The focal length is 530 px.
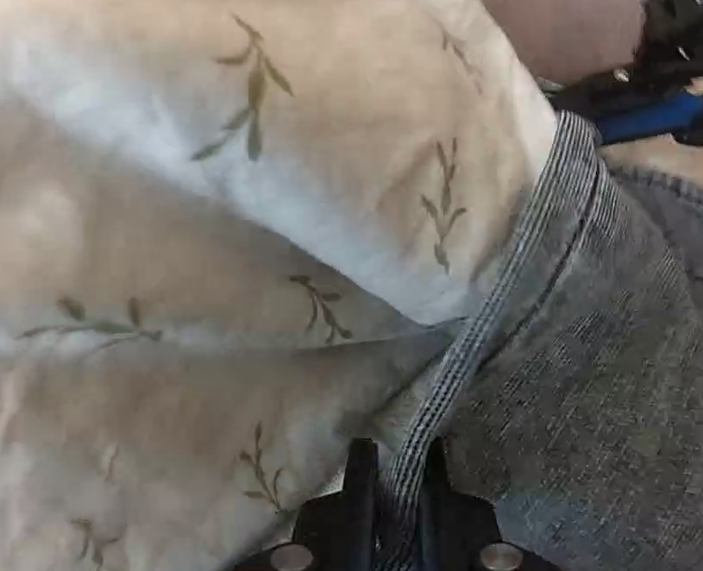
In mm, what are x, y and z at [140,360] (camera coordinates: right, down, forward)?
(-44, 15, 102)

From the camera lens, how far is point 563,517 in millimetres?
106

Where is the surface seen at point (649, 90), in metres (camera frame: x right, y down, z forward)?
(0.104, -0.071, 0.158)

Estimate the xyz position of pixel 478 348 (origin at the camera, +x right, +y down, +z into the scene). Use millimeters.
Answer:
(25, 13, 104)

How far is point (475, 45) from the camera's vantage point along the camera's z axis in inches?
4.81

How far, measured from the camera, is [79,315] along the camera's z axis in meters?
0.093

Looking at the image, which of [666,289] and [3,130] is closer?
[3,130]

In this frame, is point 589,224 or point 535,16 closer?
point 589,224

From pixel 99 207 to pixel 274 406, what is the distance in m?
0.055

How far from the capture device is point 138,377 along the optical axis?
0.335 feet

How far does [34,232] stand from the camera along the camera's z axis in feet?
0.293

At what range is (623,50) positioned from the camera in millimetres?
270

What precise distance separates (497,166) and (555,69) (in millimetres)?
176

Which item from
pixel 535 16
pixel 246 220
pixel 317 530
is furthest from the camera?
pixel 535 16

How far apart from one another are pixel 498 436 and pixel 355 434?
31mm

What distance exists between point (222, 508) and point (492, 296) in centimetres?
7.3

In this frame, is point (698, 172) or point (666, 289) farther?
point (698, 172)

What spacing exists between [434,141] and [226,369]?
0.210ft

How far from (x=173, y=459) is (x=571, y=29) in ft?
0.864

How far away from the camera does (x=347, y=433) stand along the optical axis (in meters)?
0.112

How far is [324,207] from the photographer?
9.7cm

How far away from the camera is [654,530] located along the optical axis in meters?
0.104

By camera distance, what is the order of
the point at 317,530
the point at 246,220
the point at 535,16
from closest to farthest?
the point at 317,530 < the point at 246,220 < the point at 535,16
